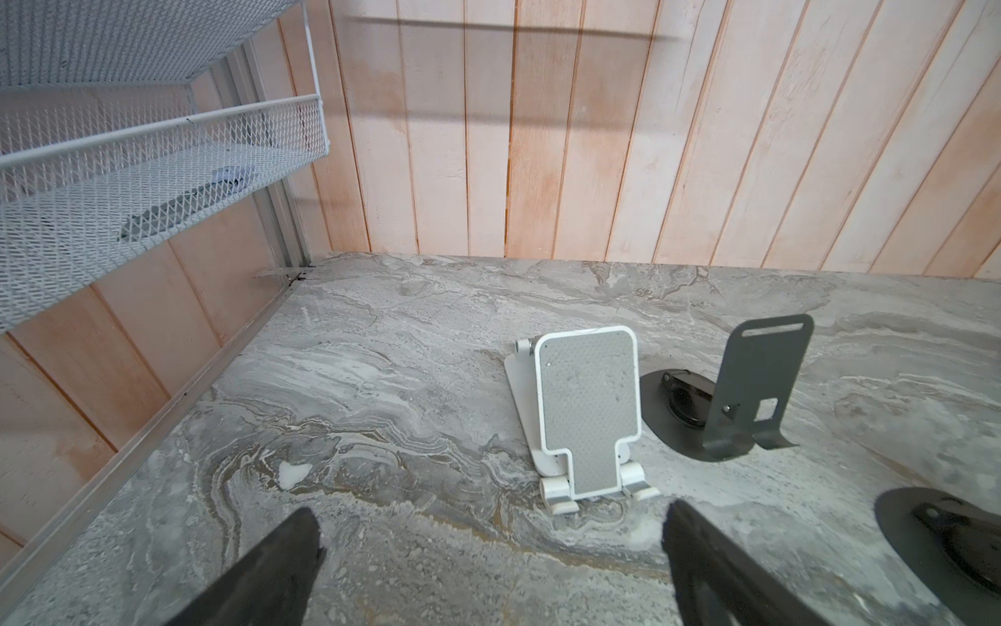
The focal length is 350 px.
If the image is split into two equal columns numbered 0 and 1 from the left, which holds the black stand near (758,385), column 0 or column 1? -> Column 1.
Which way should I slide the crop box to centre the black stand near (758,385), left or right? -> Right.
